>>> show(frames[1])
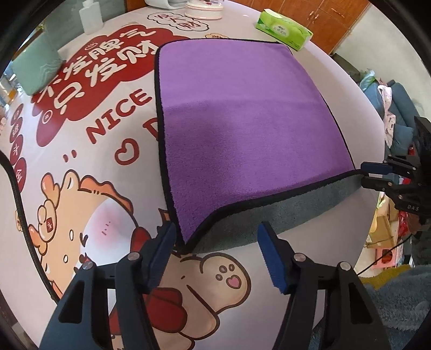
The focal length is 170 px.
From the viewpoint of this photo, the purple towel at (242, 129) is eighteen centimetres away.
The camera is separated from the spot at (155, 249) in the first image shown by eight centimetres.
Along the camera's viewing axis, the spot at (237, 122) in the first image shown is eighteen centimetres out.
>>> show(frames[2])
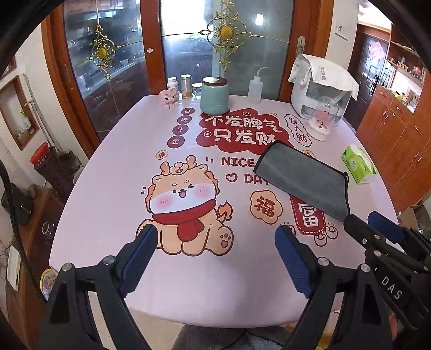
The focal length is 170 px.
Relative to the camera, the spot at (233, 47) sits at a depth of fifty-seven centimetres.
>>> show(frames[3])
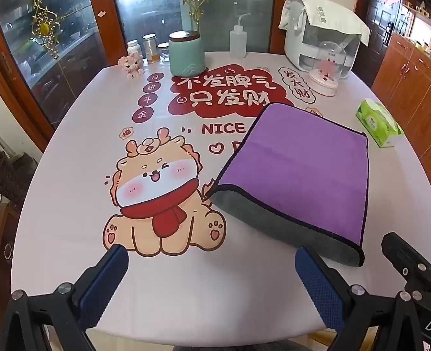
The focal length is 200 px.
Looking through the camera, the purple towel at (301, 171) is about thirty-six centimetres away.
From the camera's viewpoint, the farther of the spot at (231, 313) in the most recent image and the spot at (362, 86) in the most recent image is the spot at (362, 86) in the most recent image.
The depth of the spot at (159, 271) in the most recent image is twenty-six centimetres.
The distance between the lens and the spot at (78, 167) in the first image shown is fourteen centimetres.
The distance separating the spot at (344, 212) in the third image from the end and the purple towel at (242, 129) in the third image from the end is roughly nineteen centimetres.
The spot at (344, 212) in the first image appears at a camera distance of nineteen centimetres.
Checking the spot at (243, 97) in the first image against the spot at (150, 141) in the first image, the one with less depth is the spot at (150, 141) in the first image.
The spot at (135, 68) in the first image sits nineteen centimetres from the camera.
